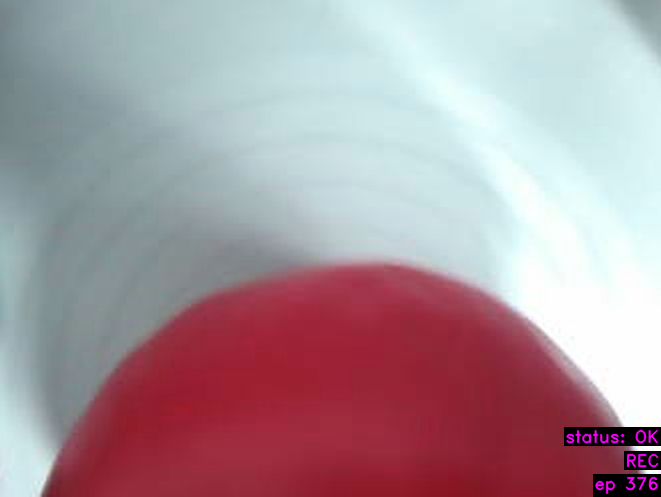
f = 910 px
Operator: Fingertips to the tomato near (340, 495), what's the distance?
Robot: About 3.3cm straight-line.
